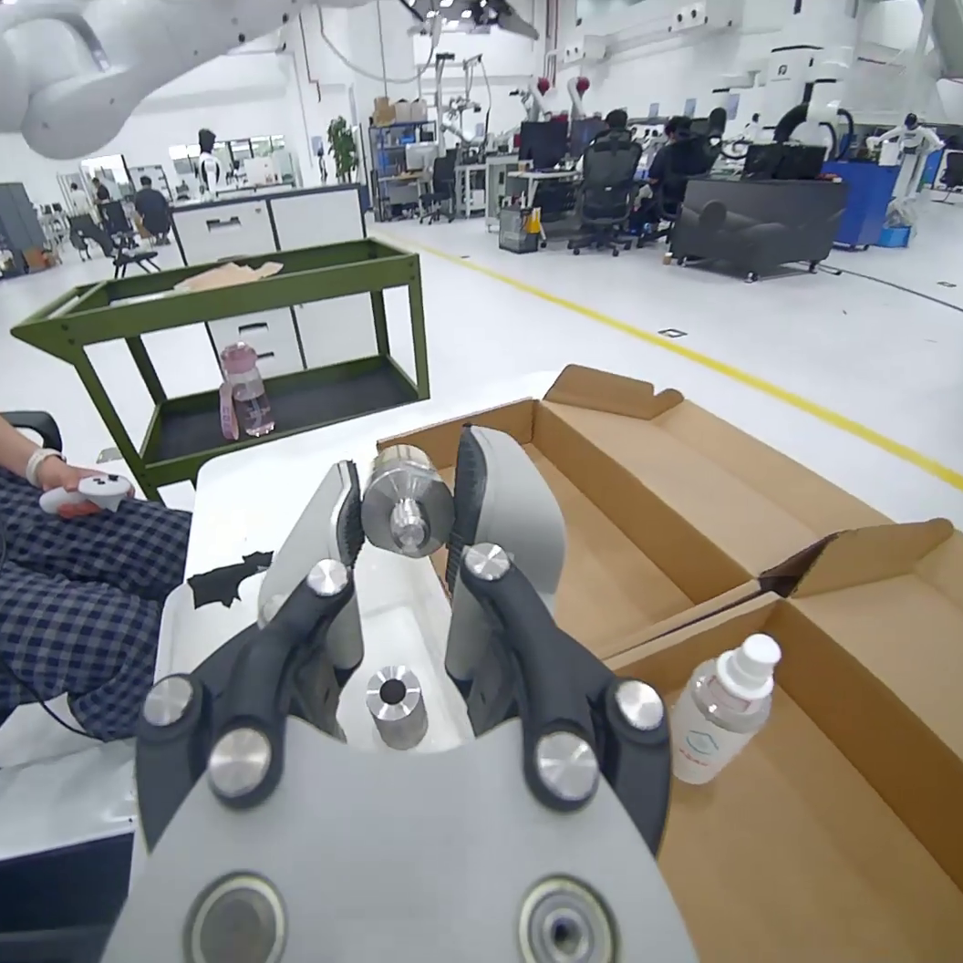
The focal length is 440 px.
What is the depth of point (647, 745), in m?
0.063
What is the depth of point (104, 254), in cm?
552.5
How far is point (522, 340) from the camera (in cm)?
252.1
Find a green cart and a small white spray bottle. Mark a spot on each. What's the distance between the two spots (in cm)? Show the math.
Green cart: at (237, 301), depth ≈ 79.5 cm
Small white spray bottle: at (717, 721), depth ≈ 21.8 cm
Offset across the image ≈ 66.0 cm
Depth offset = 79.5 - 21.8 = 57.7 cm
Straight-line distance = √(offset across the image² + depth offset²) = √(66.0² + 57.7²) = 87.7 cm
